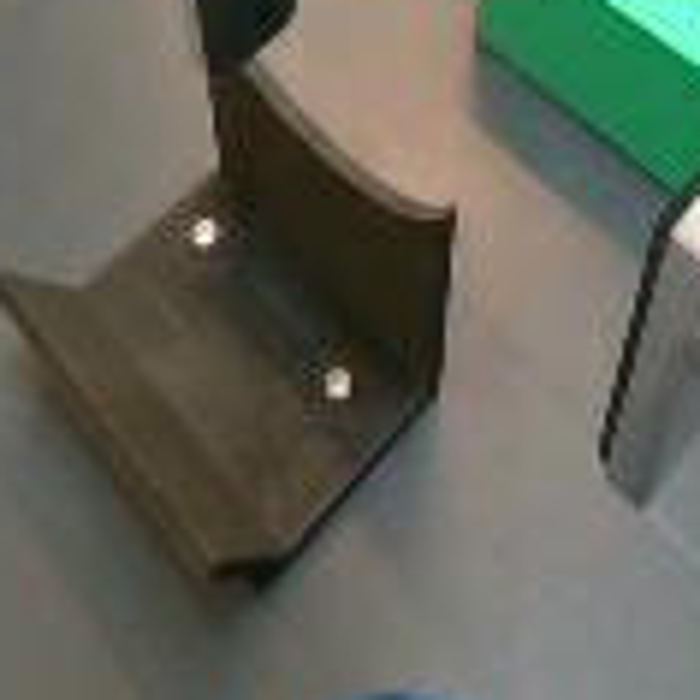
distance from camera to the spot at pixel column 483, row 317 (inches): 14.2
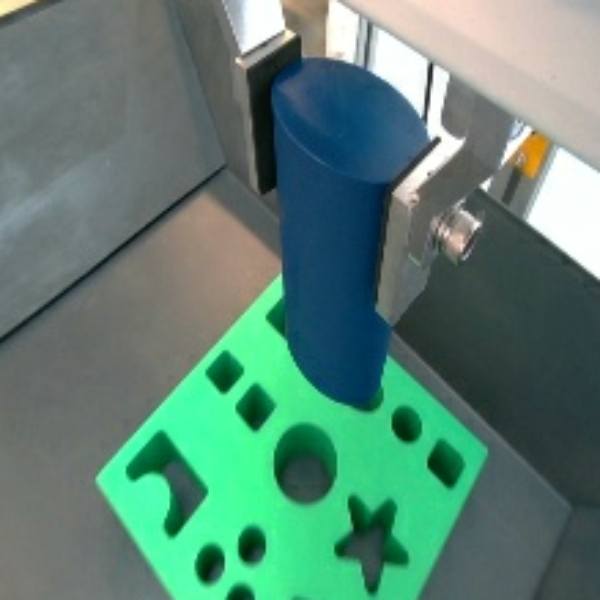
distance from camera to the spot at pixel column 228, row 549 (inches): 12.5
